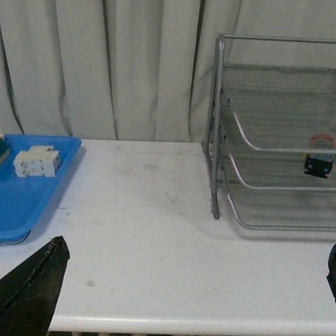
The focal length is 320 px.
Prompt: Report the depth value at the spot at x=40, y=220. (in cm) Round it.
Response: about 51 cm

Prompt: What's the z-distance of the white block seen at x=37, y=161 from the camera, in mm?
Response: about 607 mm

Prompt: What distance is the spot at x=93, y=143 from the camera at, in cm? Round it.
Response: about 76 cm

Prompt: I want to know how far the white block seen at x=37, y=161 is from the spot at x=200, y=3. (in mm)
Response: about 428 mm

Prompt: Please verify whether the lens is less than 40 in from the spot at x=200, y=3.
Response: yep

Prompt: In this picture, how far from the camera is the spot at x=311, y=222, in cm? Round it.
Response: about 53 cm

